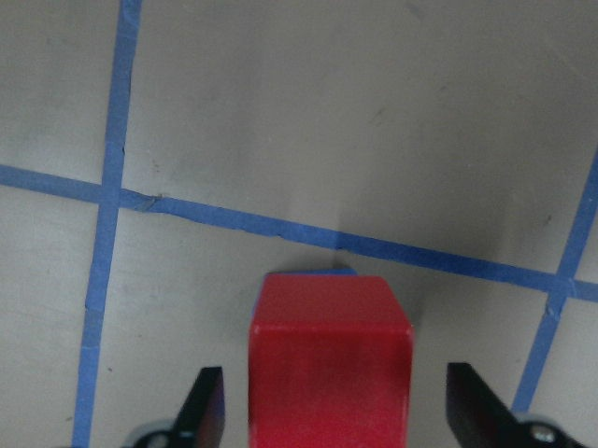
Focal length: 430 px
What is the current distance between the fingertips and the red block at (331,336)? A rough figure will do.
My estimate: 4 cm.
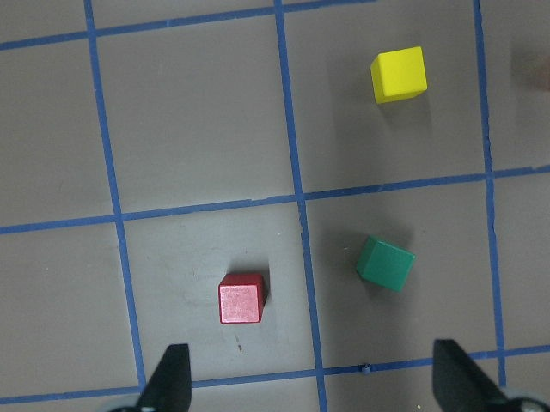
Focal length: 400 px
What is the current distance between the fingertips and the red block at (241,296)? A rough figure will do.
My estimate: 32 cm.
